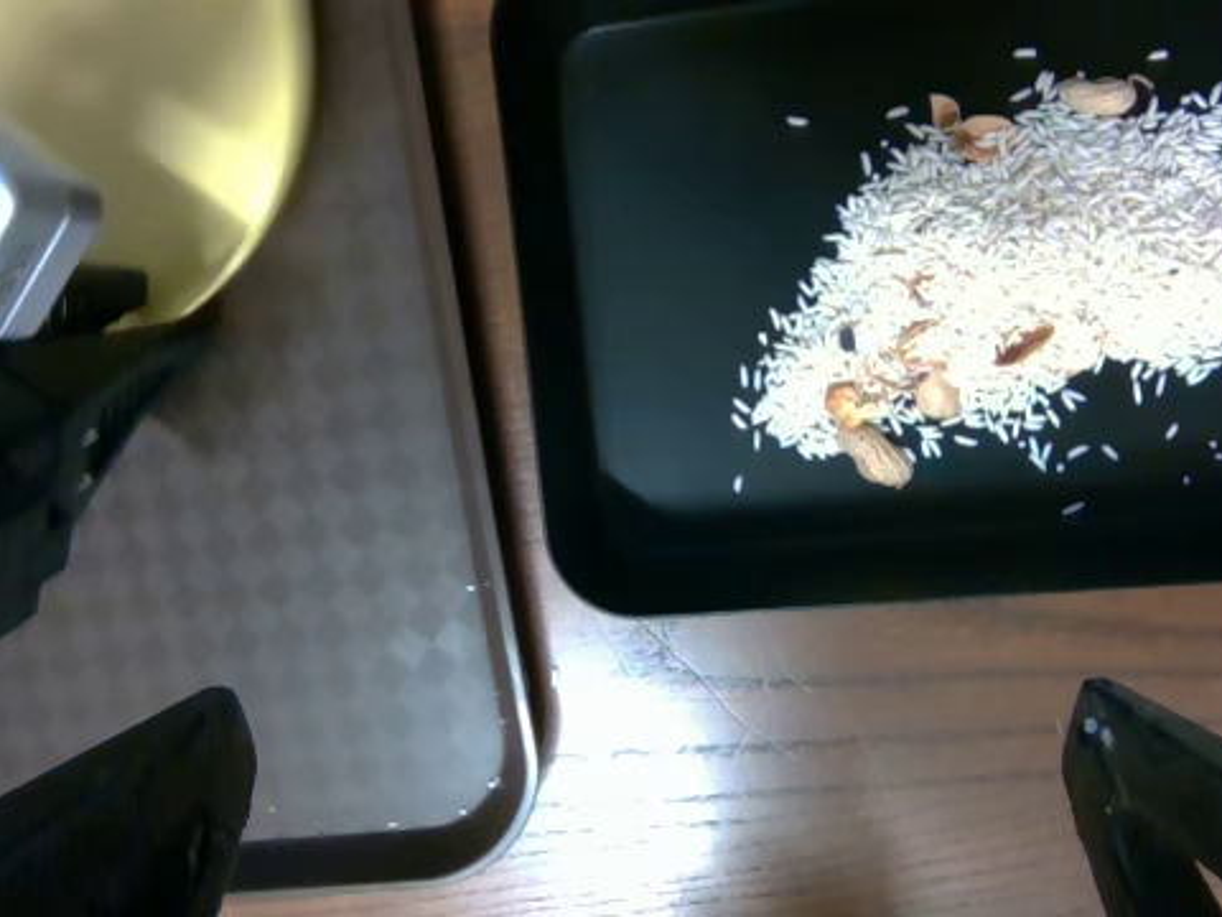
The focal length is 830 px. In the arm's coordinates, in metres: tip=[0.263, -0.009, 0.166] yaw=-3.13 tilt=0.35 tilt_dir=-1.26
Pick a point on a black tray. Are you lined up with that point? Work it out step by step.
Black tray: at (675, 192)
Spot straight below the gripper: (700, 511)
Error right in the picture ≈ -0.009 m
Error up in the picture ≈ 0.101 m
Picture right, in the arm's axes = (cos(yaw), sin(yaw)) = (cos(-3.13), sin(-3.13)) = (-1.000, -0.012)
Picture up, in the arm's axes = (-sin(yaw), cos(yaw)) = (0.012, -1.000)
Move = error right * picture right + error up * picture up = -0.009 * (-1.000, -0.012) + 0.101 * (0.012, -1.000) = (0.010, -0.101) m
Goal = tip + move = (0.263, -0.009) + (0.010, -0.101) = (0.273, -0.110) m
Length of the move = sqrt(0.010^2 + (-0.101)^2) = 0.101 m
Lined up (within 0.02 m)? 0.101 >= 0.02, so no
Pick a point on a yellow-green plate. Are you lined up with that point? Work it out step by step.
Yellow-green plate: at (154, 87)
Spot straight below the gripper: (700, 511)
Error right in the picture ≈ -0.181 m
Error up in the picture ≈ 0.137 m
Picture right, in the arm's axes = (cos(yaw), sin(yaw)) = (cos(-3.13), sin(-3.13)) = (-1.000, -0.012)
Picture up, in the arm's axes = (-sin(yaw), cos(yaw)) = (0.012, -1.000)
Move = error right * picture right + error up * picture up = -0.181 * (-1.000, -0.012) + 0.137 * (0.012, -1.000) = (0.183, -0.135) m
Goal = tip + move = (0.263, -0.009) + (0.183, -0.135) = (0.446, -0.144) m
Length of the move = sqrt(0.183^2 + (-0.135)^2) = 0.227 m
Lined up (within 0.02 m)? 0.227 >= 0.02, so no
